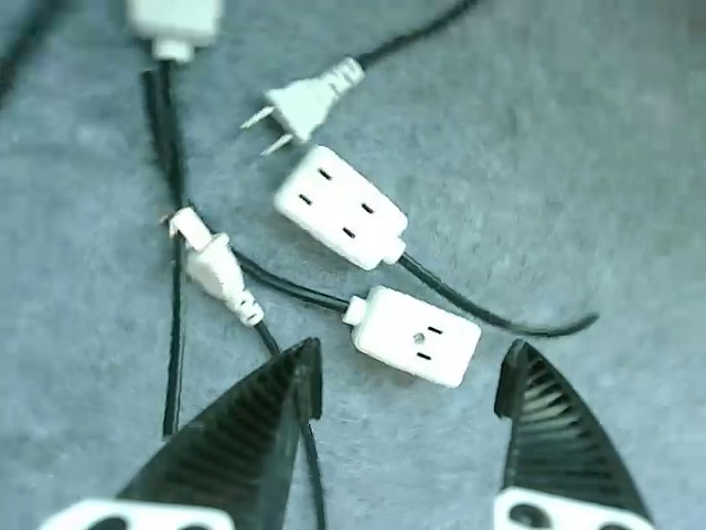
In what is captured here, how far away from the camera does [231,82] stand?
19.7cm

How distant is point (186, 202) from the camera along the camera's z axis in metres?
0.20

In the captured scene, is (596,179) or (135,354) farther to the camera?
(596,179)

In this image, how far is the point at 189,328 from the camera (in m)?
0.20

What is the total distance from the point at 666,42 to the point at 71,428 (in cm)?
32.5

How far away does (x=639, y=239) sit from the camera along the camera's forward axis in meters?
0.26

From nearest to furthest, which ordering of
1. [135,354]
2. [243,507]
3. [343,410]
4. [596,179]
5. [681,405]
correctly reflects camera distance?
1. [243,507]
2. [135,354]
3. [343,410]
4. [596,179]
5. [681,405]

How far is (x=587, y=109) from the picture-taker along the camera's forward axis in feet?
0.79

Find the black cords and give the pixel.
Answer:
[167,123]

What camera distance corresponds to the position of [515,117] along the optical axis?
0.759 feet

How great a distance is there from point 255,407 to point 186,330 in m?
0.11

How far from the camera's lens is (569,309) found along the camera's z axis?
0.814 feet

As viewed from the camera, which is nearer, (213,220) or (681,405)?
(213,220)

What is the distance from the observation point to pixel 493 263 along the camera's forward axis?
235mm

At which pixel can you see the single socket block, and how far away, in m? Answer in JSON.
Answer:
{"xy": [418, 337], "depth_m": 0.213}

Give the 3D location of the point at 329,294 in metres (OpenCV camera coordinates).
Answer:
(-0.014, 0.013, 0.217)

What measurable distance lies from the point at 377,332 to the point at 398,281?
2.8 cm

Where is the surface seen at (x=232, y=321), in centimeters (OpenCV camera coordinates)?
(-5.4, 2.4, 20.7)

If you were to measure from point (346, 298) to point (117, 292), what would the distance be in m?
0.09
